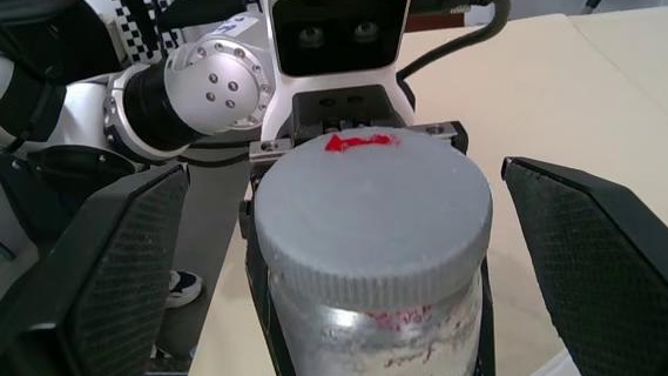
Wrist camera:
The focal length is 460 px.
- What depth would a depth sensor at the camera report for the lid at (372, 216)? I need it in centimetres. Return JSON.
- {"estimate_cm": 9}
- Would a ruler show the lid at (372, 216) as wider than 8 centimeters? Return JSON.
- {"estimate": false}
